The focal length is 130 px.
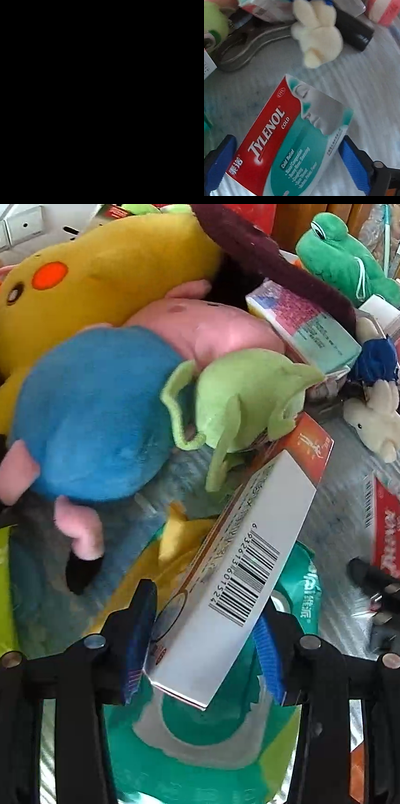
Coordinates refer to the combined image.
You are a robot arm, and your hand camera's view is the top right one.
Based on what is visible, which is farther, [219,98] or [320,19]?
[219,98]

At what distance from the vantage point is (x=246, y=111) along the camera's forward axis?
0.121m

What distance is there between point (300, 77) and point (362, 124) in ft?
0.265

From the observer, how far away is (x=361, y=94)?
136 mm

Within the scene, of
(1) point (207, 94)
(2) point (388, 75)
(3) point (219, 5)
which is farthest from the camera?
(2) point (388, 75)

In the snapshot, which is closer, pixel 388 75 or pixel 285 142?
pixel 285 142

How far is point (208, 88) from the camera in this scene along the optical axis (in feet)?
0.408

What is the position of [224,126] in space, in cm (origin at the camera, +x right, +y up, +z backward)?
(-7.5, -2.9, -11.4)

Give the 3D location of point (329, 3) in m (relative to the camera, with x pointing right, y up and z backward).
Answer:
(0.026, 0.082, -0.094)

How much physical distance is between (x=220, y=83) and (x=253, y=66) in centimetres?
4.2

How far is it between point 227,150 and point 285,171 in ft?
0.151

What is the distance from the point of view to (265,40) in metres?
0.137

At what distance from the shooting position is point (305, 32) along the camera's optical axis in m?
0.107

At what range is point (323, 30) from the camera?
104 mm

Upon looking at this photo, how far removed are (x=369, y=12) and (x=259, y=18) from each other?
0.585 ft

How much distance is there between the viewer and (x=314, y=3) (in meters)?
0.088

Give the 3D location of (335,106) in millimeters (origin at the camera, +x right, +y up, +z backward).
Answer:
(27, -7, -108)

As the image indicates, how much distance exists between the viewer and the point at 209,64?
83 millimetres

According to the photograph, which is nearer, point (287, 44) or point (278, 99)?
point (278, 99)

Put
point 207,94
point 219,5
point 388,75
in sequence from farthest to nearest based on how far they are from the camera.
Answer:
point 388,75
point 207,94
point 219,5

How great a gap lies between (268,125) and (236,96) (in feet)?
0.177

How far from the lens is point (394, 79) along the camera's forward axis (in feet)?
0.483

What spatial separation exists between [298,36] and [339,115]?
0.081 meters
